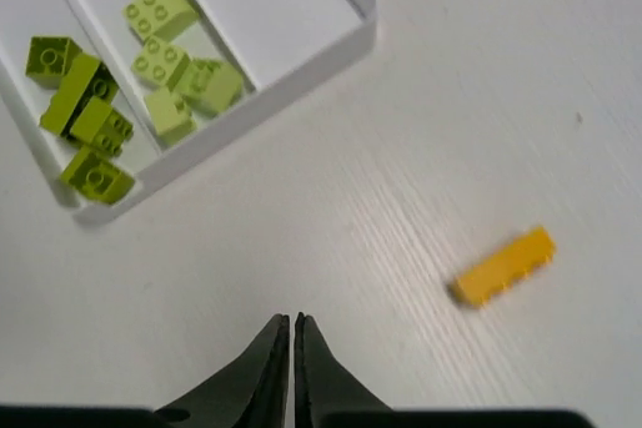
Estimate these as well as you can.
The lego at (531,251) stays where it is. Does the shallow white divided plastic tray at (292,24) need to be moved left or right to reach it? Right.
In terms of width, is the lime brick at (90,174) larger than 4 cm? No.
Toward which side of the frame must the lego at (531,251) be moved to get to the lime brick at (90,174)? Say left or right. Left.
Is the lime brick at (90,174) down or up from the shallow white divided plastic tray at (292,24), going by the image? Down.
Is the lego at (531,251) over 1 cm across? Yes.
Toward the lego at (531,251) in the image: is the shallow white divided plastic tray at (292,24) moved up or down? Down.
